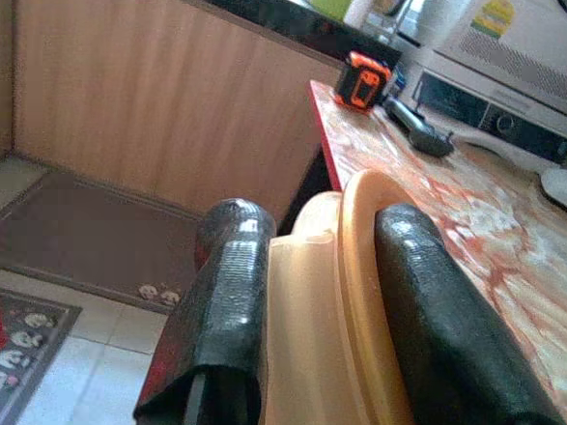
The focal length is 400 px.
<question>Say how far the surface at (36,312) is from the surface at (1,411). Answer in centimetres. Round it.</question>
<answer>roughly 20cm</answer>
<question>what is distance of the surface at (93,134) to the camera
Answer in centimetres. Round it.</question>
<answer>It's about 111cm away.</answer>
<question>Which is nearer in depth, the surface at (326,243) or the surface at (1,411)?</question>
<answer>The surface at (326,243).</answer>
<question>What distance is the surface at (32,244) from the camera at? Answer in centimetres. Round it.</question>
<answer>Around 100cm.</answer>
